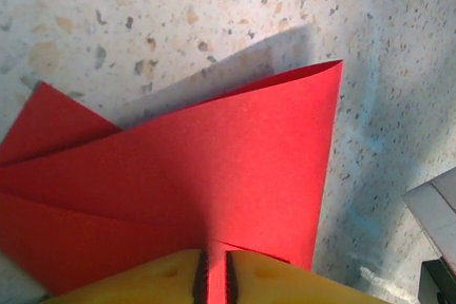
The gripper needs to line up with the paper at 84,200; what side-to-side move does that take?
Left by 22 millimeters
